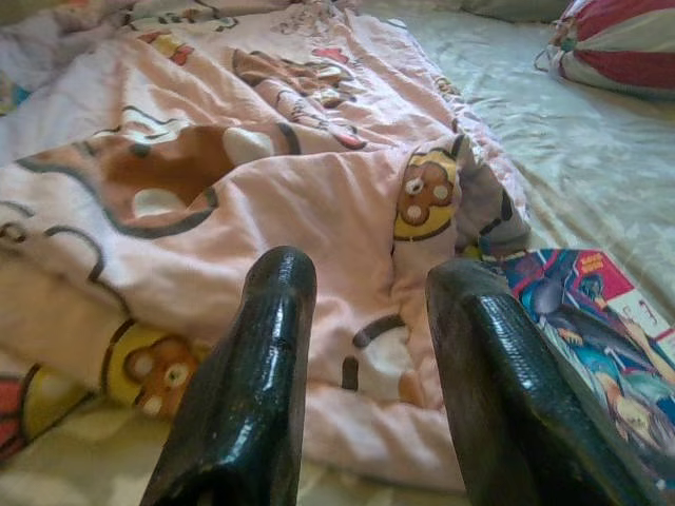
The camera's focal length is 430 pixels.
| the surface at (660, 93) distance from viewpoint | 82 centimeters |
| estimated depth of the surface at (313, 196) | 32 centimeters |
| range to the surface at (400, 105) | 60 centimeters |
| which nearer the surface at (97, 58) or the surface at (85, 250) | the surface at (85, 250) |
| farther from viewpoint the surface at (457, 132) vs the surface at (41, 414) | the surface at (457, 132) |
